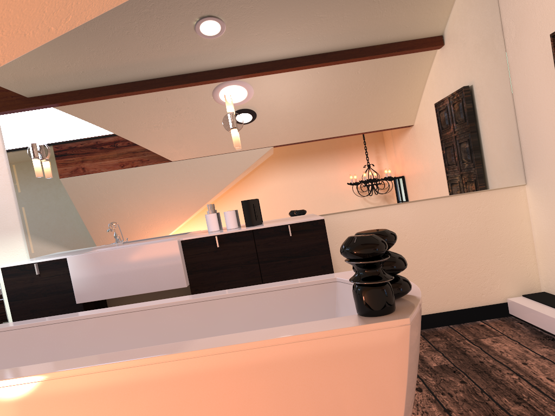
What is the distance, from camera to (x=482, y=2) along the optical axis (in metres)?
3.06

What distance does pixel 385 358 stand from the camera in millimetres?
1164

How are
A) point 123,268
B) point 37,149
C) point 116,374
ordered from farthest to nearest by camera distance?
point 37,149 → point 123,268 → point 116,374

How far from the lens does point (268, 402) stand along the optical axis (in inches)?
46.3

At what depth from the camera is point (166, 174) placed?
3055 millimetres

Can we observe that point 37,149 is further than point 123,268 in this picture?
Yes

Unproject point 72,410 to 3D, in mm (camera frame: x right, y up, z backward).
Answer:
(-499, -447, -1168)

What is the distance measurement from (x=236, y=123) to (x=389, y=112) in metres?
0.98

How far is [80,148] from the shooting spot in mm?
3041

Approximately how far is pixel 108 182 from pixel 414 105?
201 centimetres

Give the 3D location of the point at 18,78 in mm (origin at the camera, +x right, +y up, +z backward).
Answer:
(-1634, 936, -3026)

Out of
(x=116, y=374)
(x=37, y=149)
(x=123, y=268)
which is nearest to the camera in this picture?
(x=116, y=374)

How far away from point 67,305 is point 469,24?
3.00m

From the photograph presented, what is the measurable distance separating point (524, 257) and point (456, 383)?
127cm

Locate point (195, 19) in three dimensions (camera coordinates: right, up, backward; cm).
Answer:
(-52, 132, -305)

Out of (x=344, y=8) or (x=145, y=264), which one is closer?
(x=145, y=264)

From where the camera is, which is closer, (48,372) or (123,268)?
(48,372)

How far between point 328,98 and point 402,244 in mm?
1050

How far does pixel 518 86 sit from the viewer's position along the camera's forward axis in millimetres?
2992

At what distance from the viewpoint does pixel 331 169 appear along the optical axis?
121 inches

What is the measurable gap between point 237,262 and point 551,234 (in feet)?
6.25

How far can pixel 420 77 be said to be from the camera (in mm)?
3061

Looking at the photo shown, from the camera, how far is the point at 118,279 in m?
2.65
